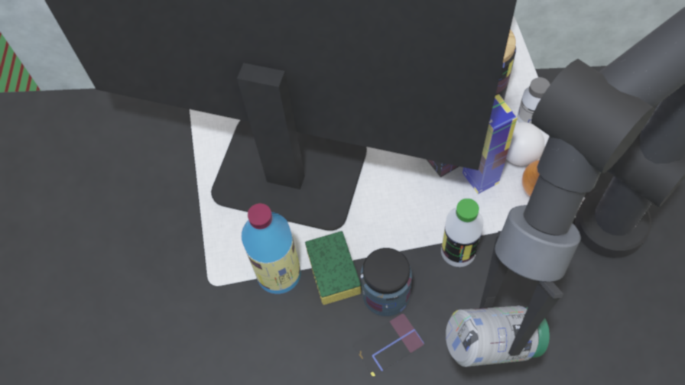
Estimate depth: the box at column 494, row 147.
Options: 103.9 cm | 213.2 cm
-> 103.9 cm
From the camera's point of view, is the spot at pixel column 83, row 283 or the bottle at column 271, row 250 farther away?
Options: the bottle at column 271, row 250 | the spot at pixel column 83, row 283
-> the spot at pixel column 83, row 283
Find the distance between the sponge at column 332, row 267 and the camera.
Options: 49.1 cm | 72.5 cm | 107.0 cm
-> 107.0 cm
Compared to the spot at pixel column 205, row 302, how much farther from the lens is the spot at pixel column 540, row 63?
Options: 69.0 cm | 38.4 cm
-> 69.0 cm
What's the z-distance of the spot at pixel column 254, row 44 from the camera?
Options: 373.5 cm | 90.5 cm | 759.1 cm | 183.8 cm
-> 90.5 cm
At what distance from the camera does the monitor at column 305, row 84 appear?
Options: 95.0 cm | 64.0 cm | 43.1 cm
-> 95.0 cm
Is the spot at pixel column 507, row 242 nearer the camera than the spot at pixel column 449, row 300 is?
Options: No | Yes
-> Yes
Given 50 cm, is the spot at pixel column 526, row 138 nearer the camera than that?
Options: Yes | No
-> No
